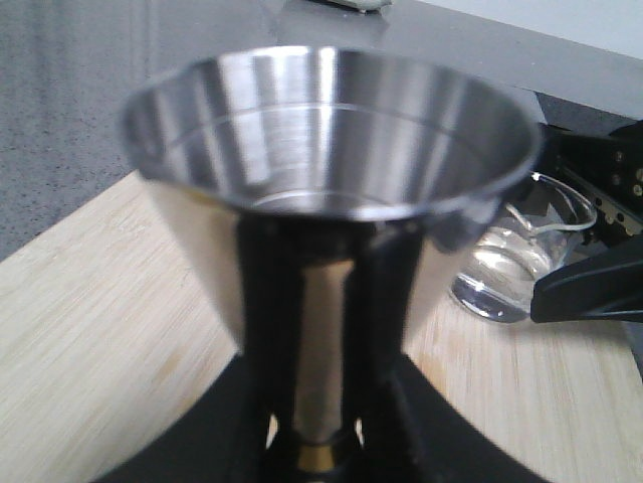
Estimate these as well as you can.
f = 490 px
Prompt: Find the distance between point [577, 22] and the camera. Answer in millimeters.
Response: 1162 millimeters

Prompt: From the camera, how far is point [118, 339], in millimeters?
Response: 189 millimeters

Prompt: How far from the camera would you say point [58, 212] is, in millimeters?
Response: 270 millimeters

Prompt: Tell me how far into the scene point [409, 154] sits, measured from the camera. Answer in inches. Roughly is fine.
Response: 4 inches

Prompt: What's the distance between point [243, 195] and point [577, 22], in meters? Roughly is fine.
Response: 1.30 meters

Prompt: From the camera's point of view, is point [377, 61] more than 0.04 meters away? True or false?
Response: true

